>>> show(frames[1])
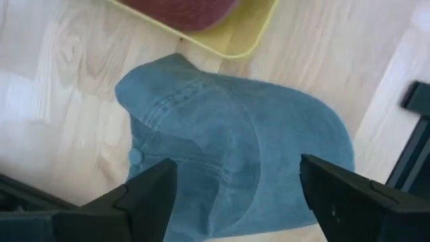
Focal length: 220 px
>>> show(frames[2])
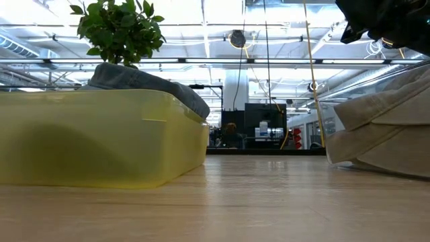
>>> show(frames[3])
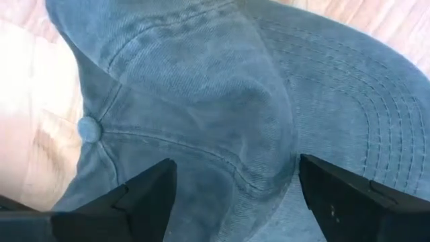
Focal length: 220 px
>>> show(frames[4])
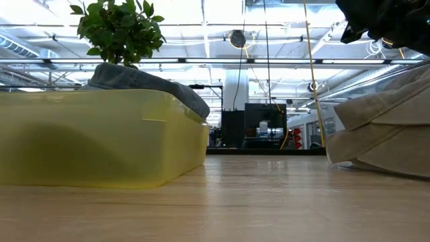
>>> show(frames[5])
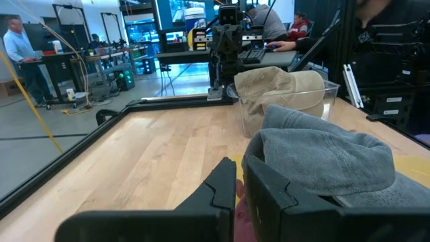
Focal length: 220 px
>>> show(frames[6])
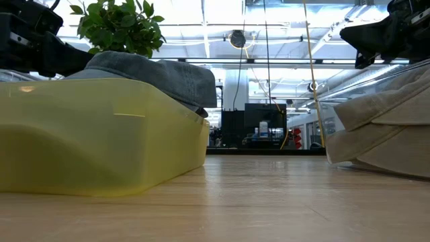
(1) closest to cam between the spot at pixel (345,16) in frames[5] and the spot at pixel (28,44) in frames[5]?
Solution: The spot at pixel (345,16) in frames[5].
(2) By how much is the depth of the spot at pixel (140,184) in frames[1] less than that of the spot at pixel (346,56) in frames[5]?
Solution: 0.618 metres.
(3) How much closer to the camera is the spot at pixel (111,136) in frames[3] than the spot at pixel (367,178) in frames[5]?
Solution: 0.026 metres.
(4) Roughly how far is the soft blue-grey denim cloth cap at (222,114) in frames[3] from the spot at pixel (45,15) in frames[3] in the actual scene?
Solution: Around 0.128 metres.
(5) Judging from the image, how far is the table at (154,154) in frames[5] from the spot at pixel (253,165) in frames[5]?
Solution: Around 0.431 metres.
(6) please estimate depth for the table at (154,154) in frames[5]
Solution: Around 0.490 metres.
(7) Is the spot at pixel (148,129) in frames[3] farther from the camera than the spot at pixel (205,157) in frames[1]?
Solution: Nope.
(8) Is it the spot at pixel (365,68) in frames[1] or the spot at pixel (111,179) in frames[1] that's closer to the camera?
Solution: The spot at pixel (365,68) in frames[1].
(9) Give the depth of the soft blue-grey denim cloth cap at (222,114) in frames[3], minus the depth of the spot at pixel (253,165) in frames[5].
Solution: 0.024 metres.
